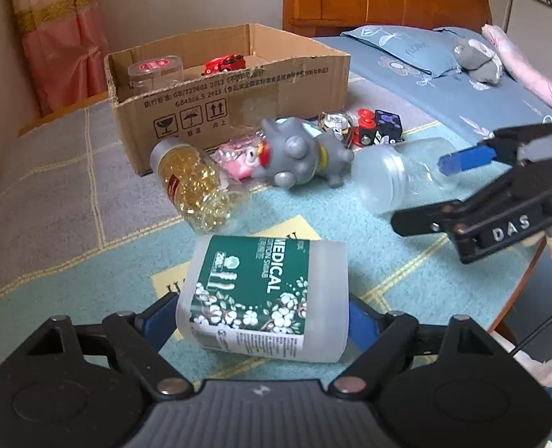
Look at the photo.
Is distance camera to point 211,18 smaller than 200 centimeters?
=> Yes
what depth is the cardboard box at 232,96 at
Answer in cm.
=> ~25.5 centimeters
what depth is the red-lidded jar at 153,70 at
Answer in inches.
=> ~12.4 inches
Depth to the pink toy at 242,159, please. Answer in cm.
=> ~24.4 centimeters
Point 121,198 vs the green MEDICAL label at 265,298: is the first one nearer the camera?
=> No
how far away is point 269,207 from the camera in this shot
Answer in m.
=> ~0.238 meters
